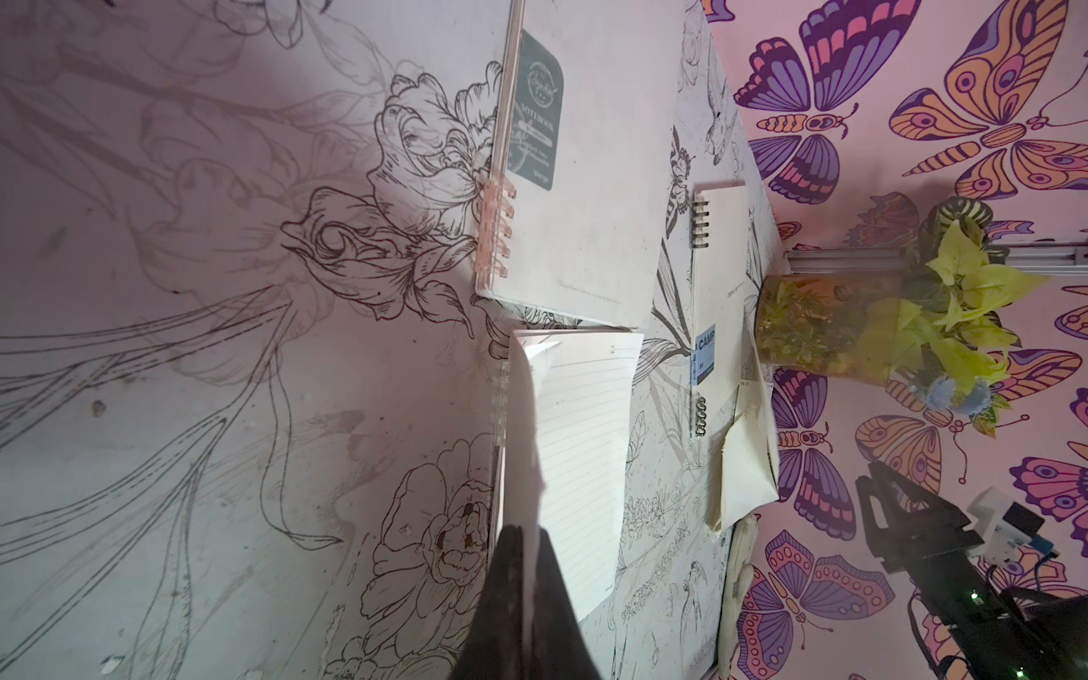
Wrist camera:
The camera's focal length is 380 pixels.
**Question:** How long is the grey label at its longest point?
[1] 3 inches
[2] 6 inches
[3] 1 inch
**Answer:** 1

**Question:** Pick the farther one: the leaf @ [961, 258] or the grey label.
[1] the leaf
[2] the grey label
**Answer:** 1

